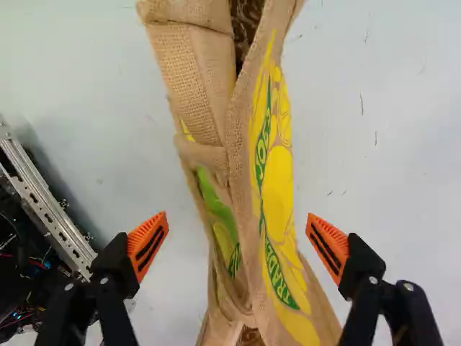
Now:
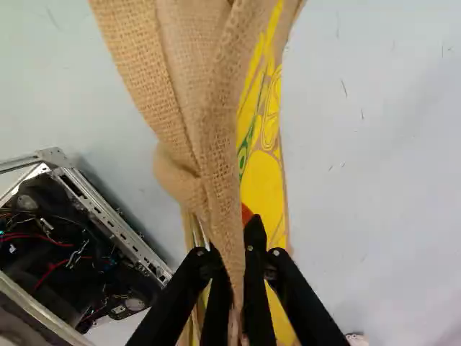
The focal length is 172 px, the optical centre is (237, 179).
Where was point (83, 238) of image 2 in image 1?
[10, 231]
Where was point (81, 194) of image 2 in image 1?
[16, 175]
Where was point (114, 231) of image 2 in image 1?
[51, 227]
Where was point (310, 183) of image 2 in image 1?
[302, 207]
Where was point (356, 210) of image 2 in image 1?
hidden
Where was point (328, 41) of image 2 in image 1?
[353, 44]
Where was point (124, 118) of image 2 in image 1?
[89, 88]
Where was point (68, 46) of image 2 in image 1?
out of view
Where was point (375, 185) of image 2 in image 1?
[374, 221]
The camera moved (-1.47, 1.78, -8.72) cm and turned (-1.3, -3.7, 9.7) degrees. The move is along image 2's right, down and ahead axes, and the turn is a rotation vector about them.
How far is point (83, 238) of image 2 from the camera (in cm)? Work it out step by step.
Same point in image 1: (10, 231)
Lens distortion: too large to triangulate
Estimated depth ≈ 44.4 cm
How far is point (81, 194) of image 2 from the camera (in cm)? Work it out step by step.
Same point in image 1: (16, 175)
Lens distortion: too large to triangulate
Estimated depth ≈ 44.9 cm
